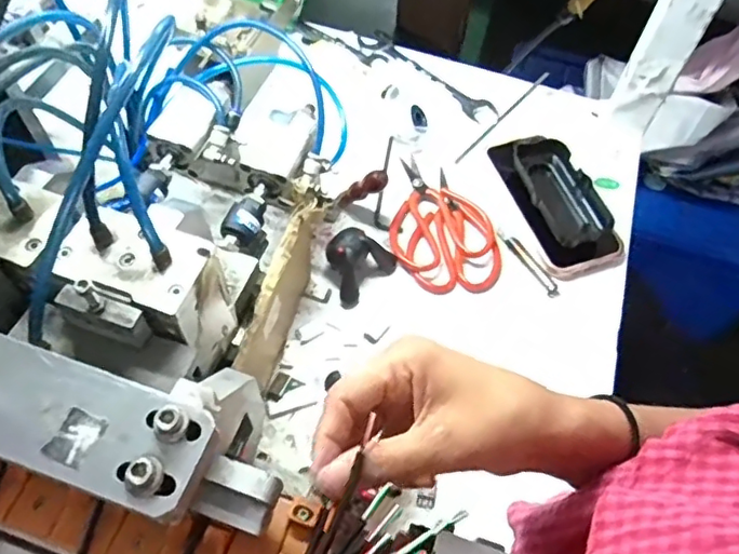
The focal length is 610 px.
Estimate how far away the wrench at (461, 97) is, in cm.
65.4
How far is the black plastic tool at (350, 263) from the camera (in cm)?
49.8
